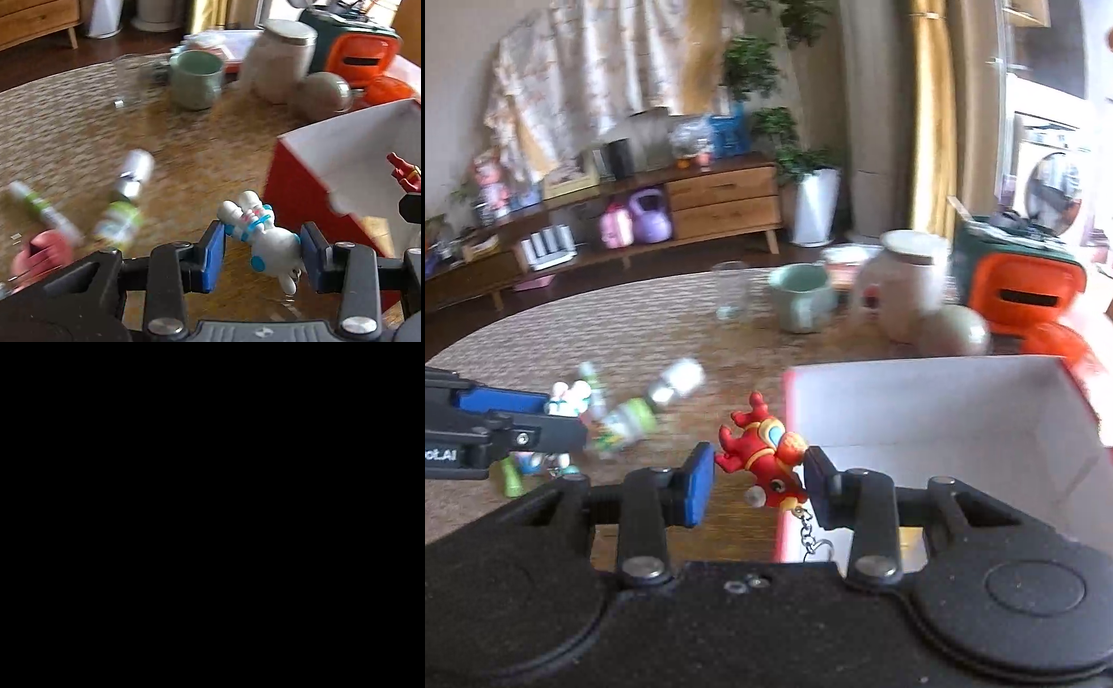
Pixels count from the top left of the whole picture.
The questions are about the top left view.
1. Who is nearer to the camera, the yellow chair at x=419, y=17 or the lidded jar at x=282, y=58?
the lidded jar
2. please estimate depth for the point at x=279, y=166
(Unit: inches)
roughly 13.8 inches
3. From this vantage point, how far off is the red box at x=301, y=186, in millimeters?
roughly 327 millimeters
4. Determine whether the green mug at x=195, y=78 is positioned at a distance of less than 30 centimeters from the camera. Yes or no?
no
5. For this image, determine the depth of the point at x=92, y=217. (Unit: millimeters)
roughly 383 millimeters
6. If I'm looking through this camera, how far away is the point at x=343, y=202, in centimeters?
roughly 41.6 centimeters
